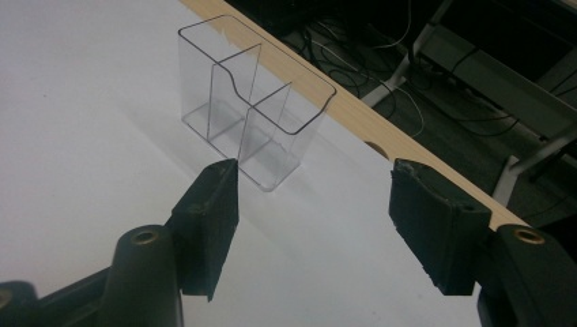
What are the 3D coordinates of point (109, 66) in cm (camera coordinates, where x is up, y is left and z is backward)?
(10.9, 20.1, -33.1)

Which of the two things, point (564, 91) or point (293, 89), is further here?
point (564, 91)

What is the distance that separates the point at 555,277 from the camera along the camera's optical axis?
0.052 metres

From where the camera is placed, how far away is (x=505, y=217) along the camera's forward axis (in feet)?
1.249

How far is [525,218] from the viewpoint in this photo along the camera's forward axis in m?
1.301

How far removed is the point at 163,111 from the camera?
1.029 feet

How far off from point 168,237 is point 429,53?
1558mm

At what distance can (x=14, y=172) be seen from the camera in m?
0.236

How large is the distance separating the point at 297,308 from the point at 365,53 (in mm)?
1750

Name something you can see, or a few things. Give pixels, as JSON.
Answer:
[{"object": "holder", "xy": [255, 102]}]

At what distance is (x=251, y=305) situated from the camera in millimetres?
225

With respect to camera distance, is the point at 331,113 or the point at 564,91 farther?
the point at 564,91

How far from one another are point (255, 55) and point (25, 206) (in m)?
0.219

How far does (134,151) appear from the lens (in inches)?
10.84

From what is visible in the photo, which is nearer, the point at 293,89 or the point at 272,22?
the point at 293,89

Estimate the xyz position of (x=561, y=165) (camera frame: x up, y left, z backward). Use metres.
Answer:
(-0.015, -1.504, -1.616)

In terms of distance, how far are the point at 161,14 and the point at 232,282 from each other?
0.378 meters

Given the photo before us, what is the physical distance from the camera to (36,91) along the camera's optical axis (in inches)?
11.24
